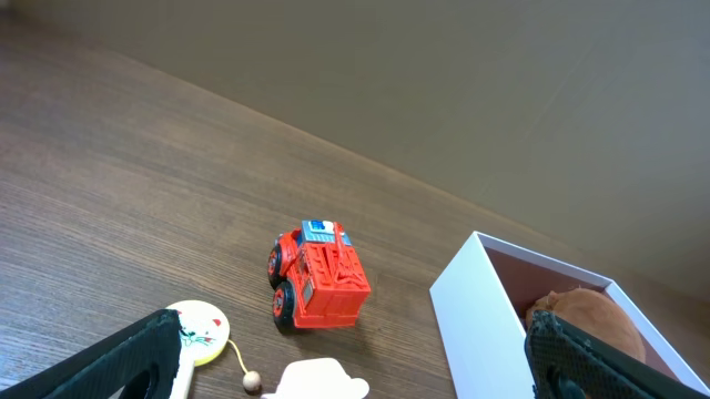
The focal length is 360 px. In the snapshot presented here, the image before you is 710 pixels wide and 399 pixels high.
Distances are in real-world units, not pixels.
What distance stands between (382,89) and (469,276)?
0.345m

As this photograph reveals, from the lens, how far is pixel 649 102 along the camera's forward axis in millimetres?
545

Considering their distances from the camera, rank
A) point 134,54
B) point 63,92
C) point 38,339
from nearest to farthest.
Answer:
point 38,339, point 63,92, point 134,54

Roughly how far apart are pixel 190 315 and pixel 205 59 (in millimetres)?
455

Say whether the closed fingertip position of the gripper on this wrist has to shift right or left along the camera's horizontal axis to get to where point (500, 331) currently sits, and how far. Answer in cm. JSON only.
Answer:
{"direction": "right", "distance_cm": 11.3}

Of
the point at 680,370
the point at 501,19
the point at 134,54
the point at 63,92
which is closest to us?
the point at 680,370

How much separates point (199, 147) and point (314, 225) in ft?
0.781

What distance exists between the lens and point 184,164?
408 mm

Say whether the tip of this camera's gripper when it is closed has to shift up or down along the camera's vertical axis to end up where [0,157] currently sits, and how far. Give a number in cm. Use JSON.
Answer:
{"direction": "up", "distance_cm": 7.1}

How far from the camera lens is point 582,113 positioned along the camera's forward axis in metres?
0.562

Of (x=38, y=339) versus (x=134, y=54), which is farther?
(x=134, y=54)

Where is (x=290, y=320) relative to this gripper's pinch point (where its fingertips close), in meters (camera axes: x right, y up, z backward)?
(-0.051, -0.060, -0.184)

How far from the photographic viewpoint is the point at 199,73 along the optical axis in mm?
581

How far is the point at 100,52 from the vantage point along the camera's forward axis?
1.788 ft

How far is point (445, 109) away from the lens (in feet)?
1.896

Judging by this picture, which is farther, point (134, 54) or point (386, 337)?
point (134, 54)

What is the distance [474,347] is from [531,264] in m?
0.131

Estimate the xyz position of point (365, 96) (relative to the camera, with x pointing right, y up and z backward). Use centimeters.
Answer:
(1.4, 16.7, -57.9)

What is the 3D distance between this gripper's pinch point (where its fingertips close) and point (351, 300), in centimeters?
17.4

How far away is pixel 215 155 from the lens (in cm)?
45.0

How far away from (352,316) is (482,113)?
0.429 metres

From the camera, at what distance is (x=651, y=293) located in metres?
0.678

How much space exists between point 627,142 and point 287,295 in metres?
0.604

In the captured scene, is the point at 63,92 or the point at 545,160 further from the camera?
the point at 545,160

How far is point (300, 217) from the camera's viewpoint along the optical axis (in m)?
0.417

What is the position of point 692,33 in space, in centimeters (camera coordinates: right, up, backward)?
(46.2, 23.0, -49.2)

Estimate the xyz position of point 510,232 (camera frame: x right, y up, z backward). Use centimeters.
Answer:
(27.2, -5.6, -63.3)
